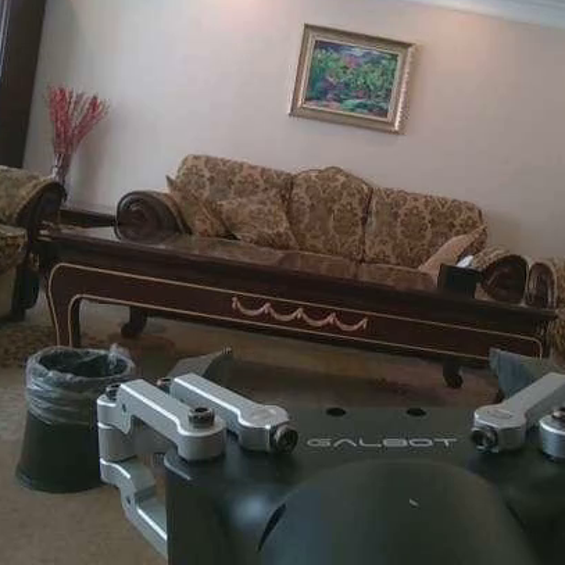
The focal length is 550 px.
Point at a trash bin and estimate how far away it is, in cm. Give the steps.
Position in the image: (65, 417)
Opposite edges: (70, 492), (82, 348)
Size in pixels = √((82 − 70)² + (492 − 348)²) = 144 px
Actual size ≈ 34.0 cm
Depth = focal length × actual size / size in pixels = 550 × 34.0 / 144 = 129.9 cm
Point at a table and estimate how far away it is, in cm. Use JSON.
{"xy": [289, 286], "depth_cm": 180.2}
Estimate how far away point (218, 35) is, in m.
3.803
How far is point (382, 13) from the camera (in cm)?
383.9
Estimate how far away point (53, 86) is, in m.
3.789
